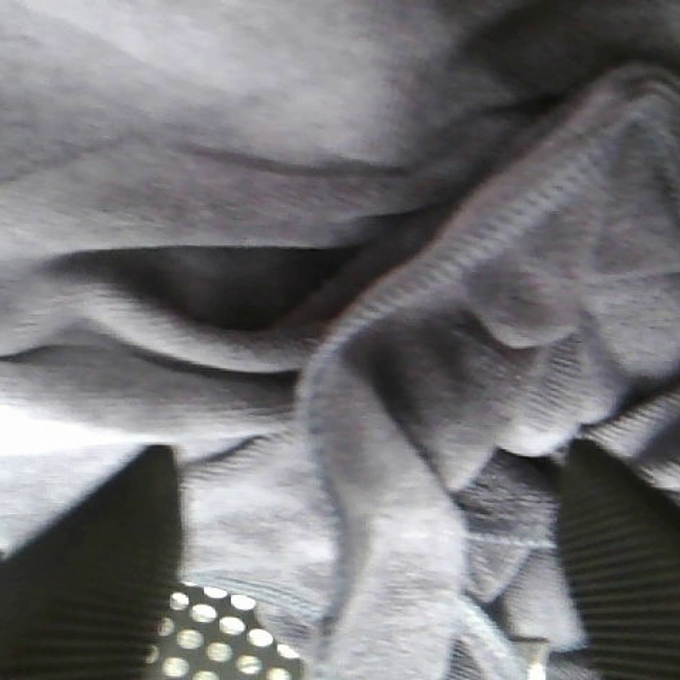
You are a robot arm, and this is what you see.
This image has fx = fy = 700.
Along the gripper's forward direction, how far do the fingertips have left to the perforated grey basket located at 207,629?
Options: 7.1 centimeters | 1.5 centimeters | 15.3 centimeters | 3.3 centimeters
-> 7.1 centimeters
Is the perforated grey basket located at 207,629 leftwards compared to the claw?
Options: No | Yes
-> Yes
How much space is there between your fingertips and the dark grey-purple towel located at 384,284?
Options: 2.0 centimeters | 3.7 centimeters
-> 3.7 centimeters
